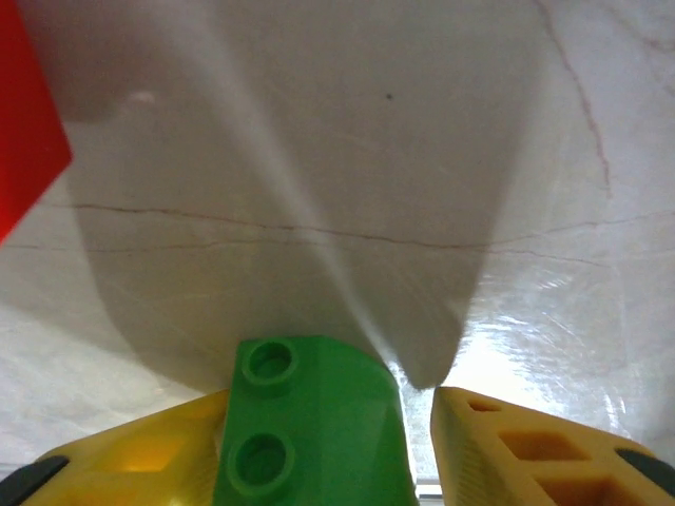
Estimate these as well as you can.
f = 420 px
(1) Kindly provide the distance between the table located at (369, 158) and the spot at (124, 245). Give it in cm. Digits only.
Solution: 3.8
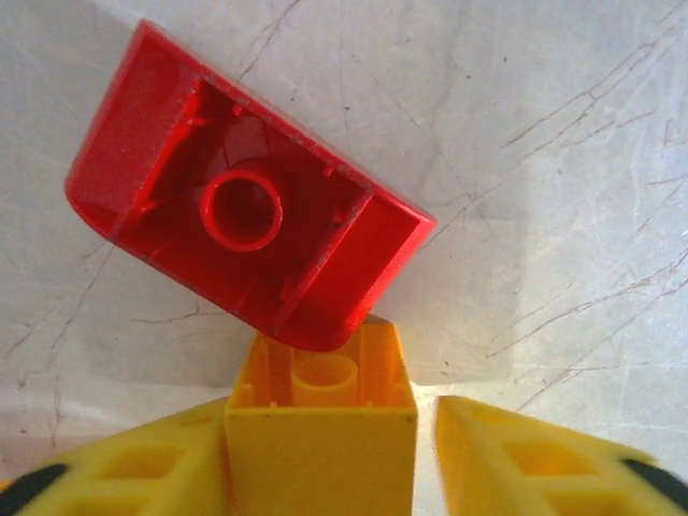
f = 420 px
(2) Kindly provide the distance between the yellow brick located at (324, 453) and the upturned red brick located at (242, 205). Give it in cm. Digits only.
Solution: 4.4
